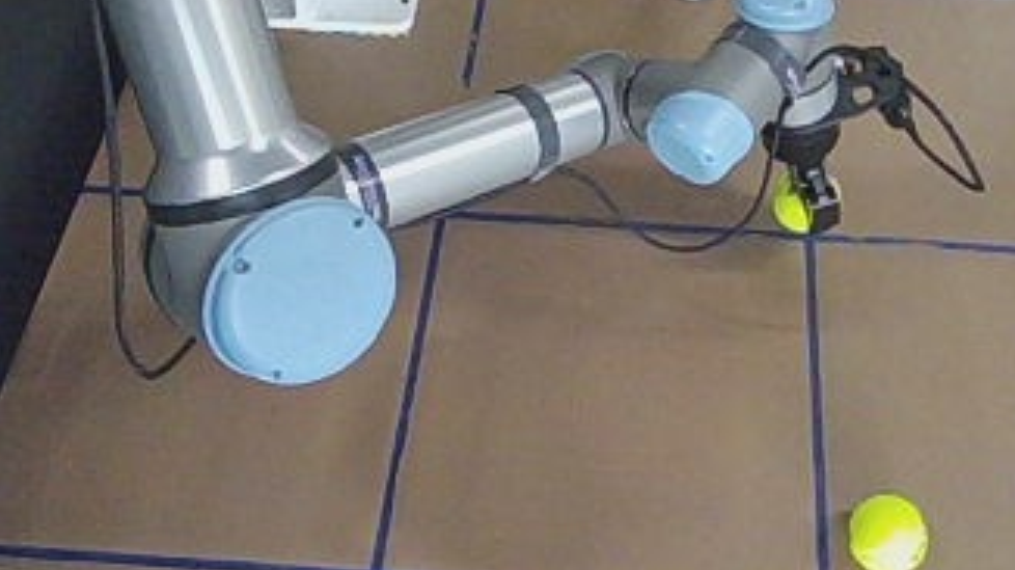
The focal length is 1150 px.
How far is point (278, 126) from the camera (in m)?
0.669
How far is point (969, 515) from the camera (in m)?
1.057
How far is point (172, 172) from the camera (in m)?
0.665
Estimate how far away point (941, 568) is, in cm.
102.9
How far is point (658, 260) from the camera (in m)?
1.224
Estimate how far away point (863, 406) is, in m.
1.122
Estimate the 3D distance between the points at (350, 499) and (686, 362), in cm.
35.0
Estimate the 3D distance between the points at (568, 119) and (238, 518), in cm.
47.8
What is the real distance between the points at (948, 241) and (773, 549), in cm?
40.9
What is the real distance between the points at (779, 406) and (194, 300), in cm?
61.7
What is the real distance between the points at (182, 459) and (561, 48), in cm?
64.7
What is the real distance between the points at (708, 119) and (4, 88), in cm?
82.2
